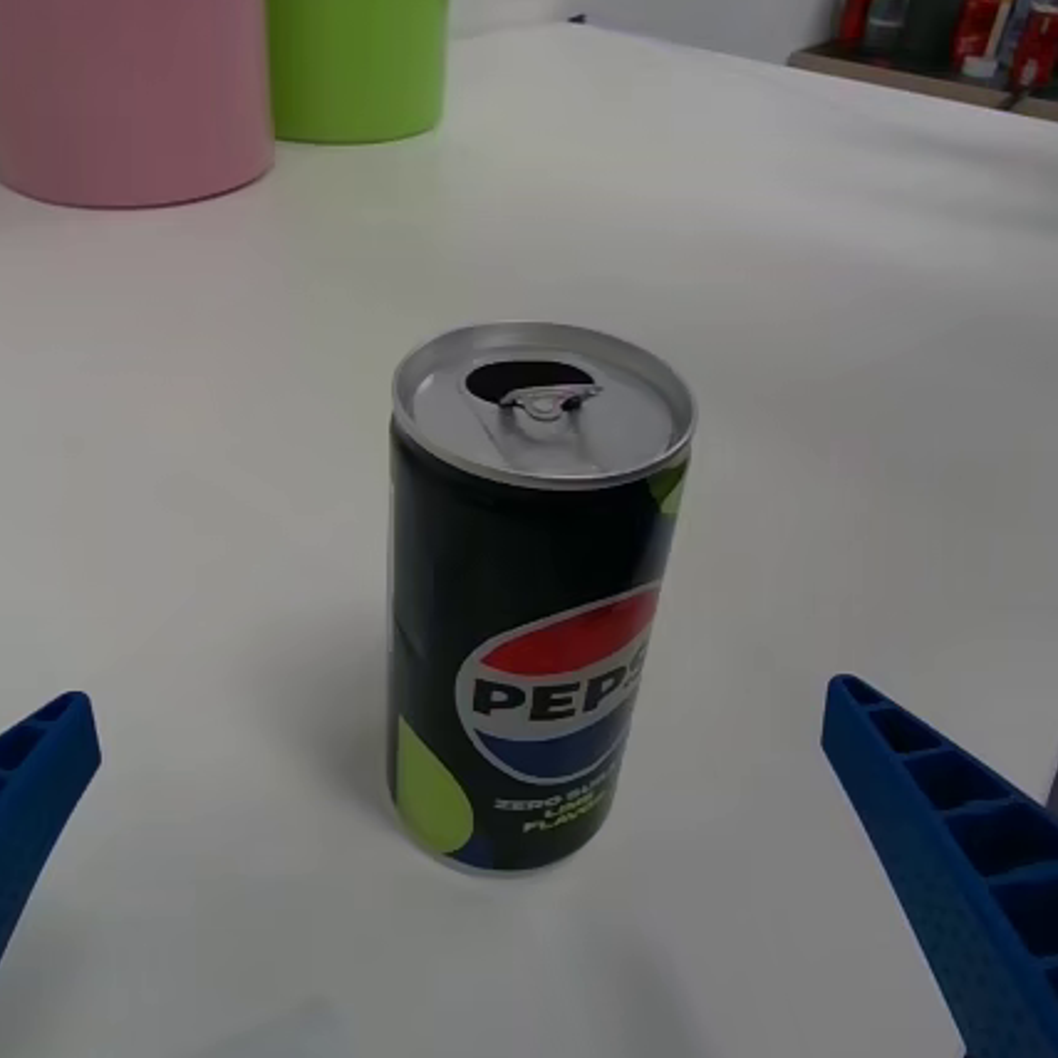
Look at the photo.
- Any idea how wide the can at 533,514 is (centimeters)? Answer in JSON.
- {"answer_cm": 4.9}
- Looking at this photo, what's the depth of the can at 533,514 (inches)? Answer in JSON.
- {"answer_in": 5.9}
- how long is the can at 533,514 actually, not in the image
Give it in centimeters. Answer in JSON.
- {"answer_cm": 11.2}
